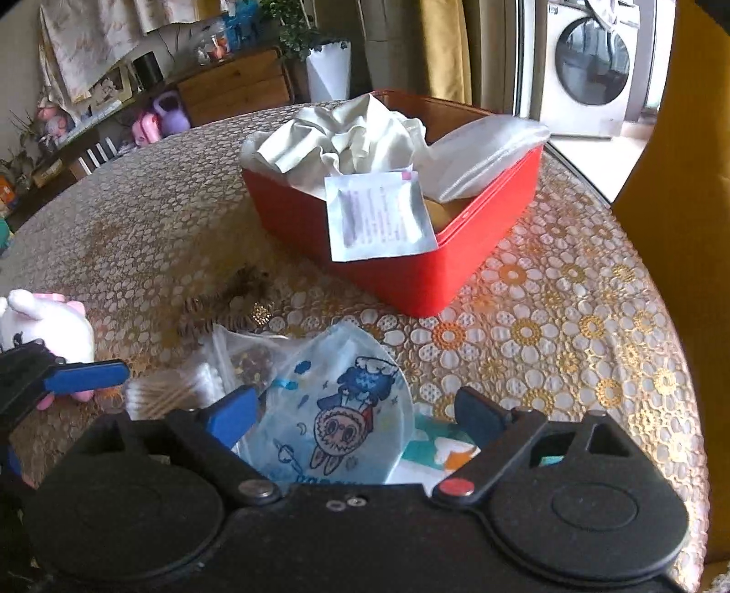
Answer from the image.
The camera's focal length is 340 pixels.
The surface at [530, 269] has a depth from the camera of 21 cm.
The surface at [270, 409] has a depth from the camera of 17 cm.
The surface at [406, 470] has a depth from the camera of 13 cm.
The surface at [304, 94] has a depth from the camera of 138 cm.
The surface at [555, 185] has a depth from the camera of 26 cm.
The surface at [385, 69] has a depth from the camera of 125 cm.
